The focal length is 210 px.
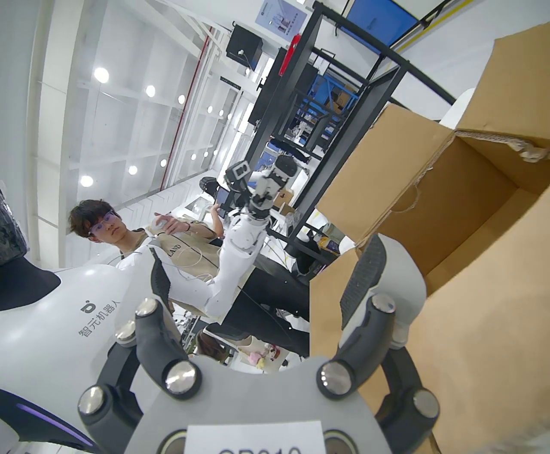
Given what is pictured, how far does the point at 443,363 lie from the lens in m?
0.163

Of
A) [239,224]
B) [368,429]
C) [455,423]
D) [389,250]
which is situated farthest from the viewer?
[239,224]

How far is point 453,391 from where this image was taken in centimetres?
14.5

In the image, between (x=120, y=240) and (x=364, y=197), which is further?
(x=120, y=240)

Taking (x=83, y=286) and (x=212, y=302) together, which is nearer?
(x=83, y=286)

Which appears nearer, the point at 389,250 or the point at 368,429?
the point at 368,429

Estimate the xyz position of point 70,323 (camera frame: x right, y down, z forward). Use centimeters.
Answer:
(-30.2, 14.7, 29.1)

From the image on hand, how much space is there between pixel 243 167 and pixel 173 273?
378mm

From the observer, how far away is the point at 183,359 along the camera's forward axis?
0.064m

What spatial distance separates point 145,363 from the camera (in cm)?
6.1

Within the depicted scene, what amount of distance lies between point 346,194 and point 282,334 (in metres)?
0.799

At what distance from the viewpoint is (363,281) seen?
0.276 feet

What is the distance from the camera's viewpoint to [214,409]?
53 millimetres

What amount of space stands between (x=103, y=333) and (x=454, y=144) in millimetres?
625

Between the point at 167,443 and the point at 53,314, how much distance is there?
39.7 cm

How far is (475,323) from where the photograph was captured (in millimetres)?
156

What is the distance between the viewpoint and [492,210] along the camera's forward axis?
0.332 meters

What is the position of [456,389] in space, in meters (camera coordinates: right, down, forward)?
(0.140, 0.124, 0.145)

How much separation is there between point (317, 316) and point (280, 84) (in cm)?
75.4

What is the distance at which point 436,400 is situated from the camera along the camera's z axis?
6.1cm

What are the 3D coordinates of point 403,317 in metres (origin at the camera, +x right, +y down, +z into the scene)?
(0.048, 0.034, 0.075)

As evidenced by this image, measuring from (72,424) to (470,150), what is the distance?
0.683m

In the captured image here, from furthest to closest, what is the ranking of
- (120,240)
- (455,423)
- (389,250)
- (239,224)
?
(120,240), (239,224), (455,423), (389,250)
